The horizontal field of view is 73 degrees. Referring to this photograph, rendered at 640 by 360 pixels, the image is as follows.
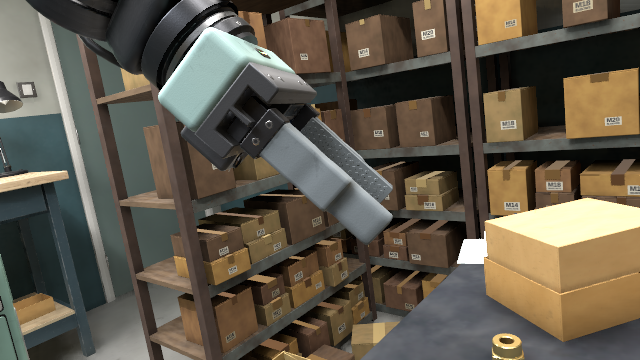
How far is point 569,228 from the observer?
0.457 metres

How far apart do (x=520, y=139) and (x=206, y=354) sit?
1.272 meters

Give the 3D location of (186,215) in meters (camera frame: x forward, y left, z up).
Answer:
(1.273, 0.391, -0.104)

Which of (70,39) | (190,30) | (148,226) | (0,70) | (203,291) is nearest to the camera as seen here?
(190,30)

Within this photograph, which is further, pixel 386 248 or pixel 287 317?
pixel 386 248

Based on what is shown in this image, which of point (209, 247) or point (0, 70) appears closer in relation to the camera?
point (209, 247)

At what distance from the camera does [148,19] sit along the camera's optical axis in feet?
0.785

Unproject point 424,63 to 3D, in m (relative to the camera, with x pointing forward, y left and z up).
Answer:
(1.690, -0.406, 0.453)

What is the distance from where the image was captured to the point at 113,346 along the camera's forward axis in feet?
7.113

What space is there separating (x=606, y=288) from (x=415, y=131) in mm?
1396

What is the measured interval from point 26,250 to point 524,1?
2.618 metres

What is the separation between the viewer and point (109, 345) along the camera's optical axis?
218.5 centimetres

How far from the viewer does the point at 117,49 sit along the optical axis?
0.257 meters

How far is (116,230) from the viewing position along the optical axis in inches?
110.53

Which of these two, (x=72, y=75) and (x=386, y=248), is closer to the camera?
(x=386, y=248)

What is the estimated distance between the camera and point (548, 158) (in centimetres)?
187.9

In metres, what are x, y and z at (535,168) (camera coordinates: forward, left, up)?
(1.642, -0.813, 0.043)

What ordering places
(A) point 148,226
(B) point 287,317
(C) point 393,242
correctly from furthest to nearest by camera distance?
(A) point 148,226, (C) point 393,242, (B) point 287,317

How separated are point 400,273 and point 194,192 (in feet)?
3.961

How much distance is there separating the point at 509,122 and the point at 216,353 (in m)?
1.252

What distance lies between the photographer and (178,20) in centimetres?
23.4

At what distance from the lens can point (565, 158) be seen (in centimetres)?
183.8

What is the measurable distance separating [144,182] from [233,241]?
5.979 feet
